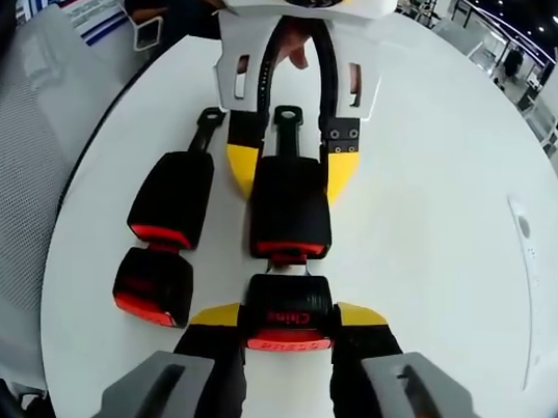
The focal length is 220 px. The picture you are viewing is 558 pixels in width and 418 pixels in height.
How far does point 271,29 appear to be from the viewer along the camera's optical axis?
0.299ft

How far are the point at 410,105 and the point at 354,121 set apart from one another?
23.7cm

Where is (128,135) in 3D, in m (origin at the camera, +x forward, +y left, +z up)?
(0.211, 0.182, 0.090)

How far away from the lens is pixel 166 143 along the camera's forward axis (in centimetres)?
20.3

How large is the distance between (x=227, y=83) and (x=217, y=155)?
0.092 m

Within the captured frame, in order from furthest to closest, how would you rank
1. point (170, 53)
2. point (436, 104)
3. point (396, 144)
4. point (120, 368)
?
1. point (170, 53)
2. point (436, 104)
3. point (396, 144)
4. point (120, 368)

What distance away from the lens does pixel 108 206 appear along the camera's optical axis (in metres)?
0.165

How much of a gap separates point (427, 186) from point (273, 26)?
0.207 meters

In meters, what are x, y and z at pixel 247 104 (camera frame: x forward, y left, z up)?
(0.116, 0.018, 0.061)

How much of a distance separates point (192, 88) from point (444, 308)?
1.250 ft

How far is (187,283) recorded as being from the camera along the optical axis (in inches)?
5.00

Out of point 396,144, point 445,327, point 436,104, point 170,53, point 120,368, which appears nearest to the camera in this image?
point 120,368

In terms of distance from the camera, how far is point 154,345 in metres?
0.116

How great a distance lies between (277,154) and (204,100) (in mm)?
143

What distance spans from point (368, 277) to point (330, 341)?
0.064 metres

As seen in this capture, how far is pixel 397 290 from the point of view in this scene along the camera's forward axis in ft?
0.474

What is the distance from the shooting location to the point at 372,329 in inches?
3.06

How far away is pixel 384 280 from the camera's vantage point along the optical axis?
0.487 ft

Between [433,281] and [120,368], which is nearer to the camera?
[120,368]

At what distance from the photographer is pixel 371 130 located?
0.226 metres

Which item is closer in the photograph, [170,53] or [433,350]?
[433,350]

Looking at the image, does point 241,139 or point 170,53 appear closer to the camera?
point 241,139

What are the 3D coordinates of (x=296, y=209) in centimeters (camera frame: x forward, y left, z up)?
(13.8, -1.1, 0.0)
